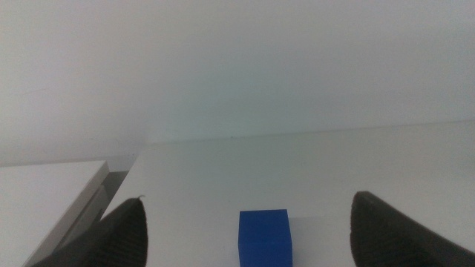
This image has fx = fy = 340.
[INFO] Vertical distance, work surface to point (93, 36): 0.209 metres
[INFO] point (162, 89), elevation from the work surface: 0.107 metres
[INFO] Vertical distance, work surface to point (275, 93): 0.083 metres
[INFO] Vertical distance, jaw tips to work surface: 0.194 metres
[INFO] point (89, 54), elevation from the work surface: 0.179 metres
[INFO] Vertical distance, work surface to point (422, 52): 0.134 metres
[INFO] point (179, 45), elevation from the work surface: 0.182 metres
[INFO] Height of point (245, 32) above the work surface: 0.194 metres
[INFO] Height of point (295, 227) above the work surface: 0.000 metres
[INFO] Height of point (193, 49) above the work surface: 0.174 metres
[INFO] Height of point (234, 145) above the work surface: 0.000 metres
